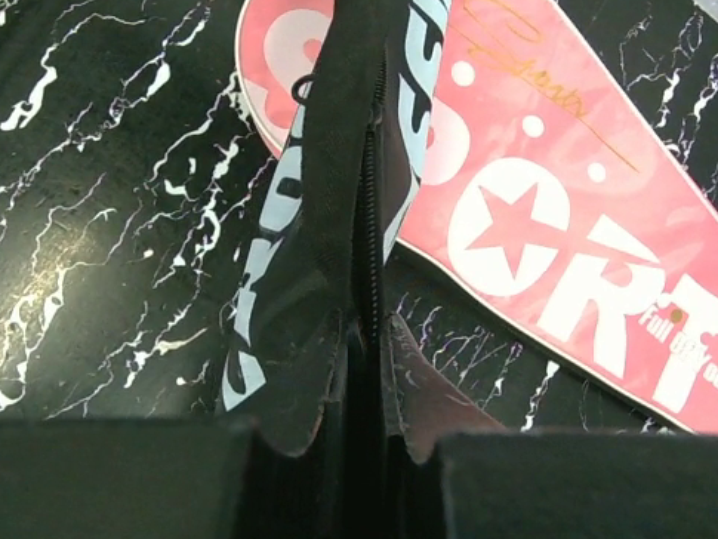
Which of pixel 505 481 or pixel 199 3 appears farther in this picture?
pixel 199 3

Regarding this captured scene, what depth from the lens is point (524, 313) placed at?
437 millimetres

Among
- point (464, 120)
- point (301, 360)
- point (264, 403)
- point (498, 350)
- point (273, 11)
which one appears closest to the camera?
point (264, 403)

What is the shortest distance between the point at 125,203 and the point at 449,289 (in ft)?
0.79

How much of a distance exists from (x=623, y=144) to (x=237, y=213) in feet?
1.00

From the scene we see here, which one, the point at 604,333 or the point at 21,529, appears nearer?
the point at 21,529

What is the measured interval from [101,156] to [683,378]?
471mm

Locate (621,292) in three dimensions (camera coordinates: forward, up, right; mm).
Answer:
(450, -18, 206)

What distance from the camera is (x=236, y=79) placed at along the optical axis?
412mm

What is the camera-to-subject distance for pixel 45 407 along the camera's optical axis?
38.3cm

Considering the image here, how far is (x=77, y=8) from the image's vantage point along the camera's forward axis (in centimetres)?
39.0

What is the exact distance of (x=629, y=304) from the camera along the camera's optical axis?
45.1cm

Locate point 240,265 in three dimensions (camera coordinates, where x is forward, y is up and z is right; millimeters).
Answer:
(411, 3, -84)

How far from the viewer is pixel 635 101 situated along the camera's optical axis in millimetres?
486

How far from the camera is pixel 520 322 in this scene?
0.44 m

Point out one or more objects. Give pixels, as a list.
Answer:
- bag (341, 131)

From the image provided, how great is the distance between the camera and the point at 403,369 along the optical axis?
0.10 m

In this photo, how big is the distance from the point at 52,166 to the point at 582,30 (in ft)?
1.40
